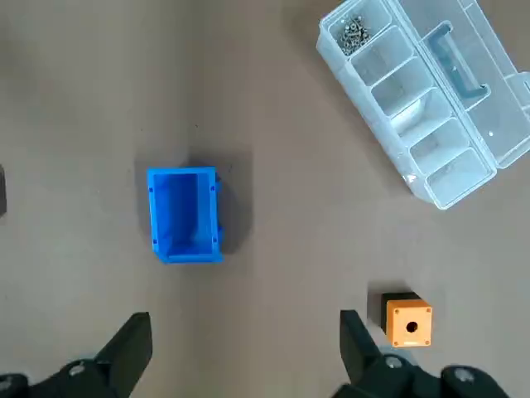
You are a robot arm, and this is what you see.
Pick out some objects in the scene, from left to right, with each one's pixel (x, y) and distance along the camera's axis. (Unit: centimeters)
1. blue plastic box: [185, 228], 62.0 cm
2. orange and black block: [406, 317], 58.2 cm
3. clear plastic organizer box: [439, 90], 49.1 cm

